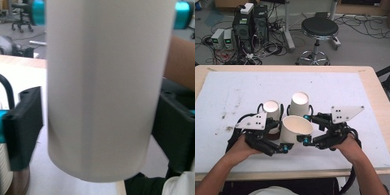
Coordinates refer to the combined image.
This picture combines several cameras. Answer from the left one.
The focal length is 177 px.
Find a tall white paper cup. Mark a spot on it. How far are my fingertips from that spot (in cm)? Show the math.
Where the fingertips would meet: pixel (95, 107), depth ~ 11.2 cm
Tall white paper cup: pixel (105, 81), depth ~ 7.7 cm
Forward = object depth - fingertip depth = 7.7 - 11.2 = -3.5 cm
Right of the fingertips ~ 0.1 cm
Down from the fingertips ~ -1.3 cm
Distance = sqrt(forward**2 + right**2 + down**2) = sqrt((-3.5)**2 + 0.1**2 + (-1.3)**2) = 3.7 cm
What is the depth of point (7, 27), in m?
3.313
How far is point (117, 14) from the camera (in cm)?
6.9
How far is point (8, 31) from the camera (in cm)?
304.4
